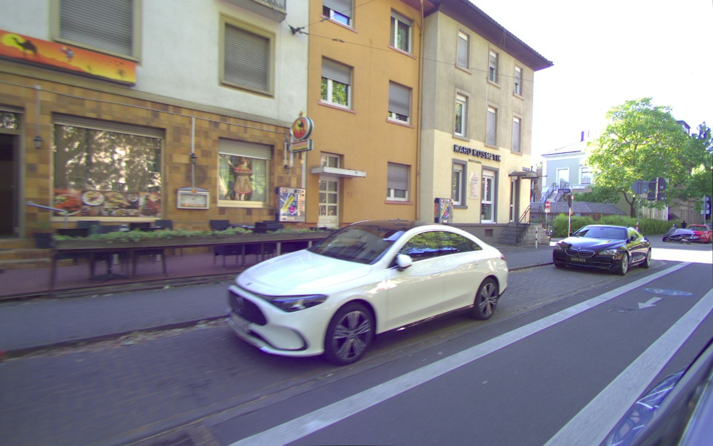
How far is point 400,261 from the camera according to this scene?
14.4 feet

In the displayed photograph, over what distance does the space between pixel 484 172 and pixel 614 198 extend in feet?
95.7

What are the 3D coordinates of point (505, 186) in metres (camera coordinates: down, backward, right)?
(-1.62, -18.95, 7.88)

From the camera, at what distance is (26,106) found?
7.57 meters

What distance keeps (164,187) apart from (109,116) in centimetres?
193

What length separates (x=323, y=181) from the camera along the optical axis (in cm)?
1335

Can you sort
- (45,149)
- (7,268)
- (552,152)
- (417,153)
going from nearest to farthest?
(7,268) < (45,149) < (417,153) < (552,152)

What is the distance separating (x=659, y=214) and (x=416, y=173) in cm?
4530

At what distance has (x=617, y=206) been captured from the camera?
35.6 meters

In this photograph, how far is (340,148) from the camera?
509 inches

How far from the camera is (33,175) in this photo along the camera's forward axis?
7675 mm

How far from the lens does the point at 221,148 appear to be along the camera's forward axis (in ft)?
34.3

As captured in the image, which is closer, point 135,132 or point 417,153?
point 135,132

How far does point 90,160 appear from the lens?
8.65 metres

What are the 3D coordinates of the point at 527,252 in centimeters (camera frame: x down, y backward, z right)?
(125, -1437, 687)

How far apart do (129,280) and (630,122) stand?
4529 cm

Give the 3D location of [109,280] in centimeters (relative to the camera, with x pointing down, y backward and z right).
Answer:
(98, -610, -401)

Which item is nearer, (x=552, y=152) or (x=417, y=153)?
(x=417, y=153)

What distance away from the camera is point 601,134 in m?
39.0

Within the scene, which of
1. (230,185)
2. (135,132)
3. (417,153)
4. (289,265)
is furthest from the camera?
(417,153)

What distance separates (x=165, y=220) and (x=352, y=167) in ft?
21.2

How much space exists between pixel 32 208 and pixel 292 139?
6590 millimetres

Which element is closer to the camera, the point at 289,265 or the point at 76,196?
the point at 289,265
